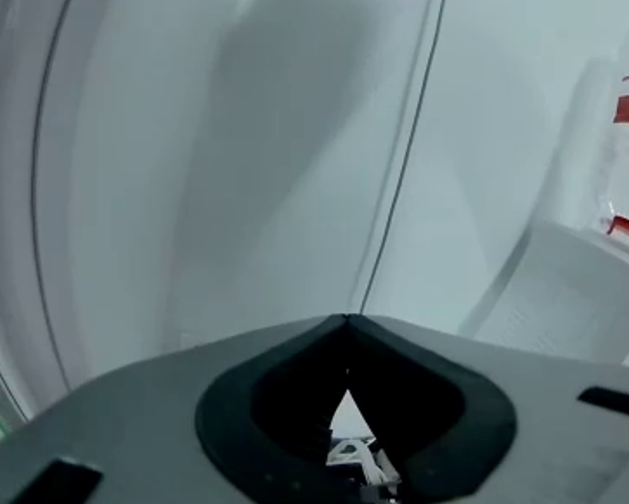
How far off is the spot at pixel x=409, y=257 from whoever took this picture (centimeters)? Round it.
about 44 centimeters

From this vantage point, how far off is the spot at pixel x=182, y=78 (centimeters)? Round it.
about 28 centimeters

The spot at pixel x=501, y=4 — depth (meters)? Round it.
about 0.22 meters

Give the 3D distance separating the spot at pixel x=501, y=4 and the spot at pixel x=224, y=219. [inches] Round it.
about 22 inches

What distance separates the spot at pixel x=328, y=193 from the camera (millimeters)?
about 375 millimeters

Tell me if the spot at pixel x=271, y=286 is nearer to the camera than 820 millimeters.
yes

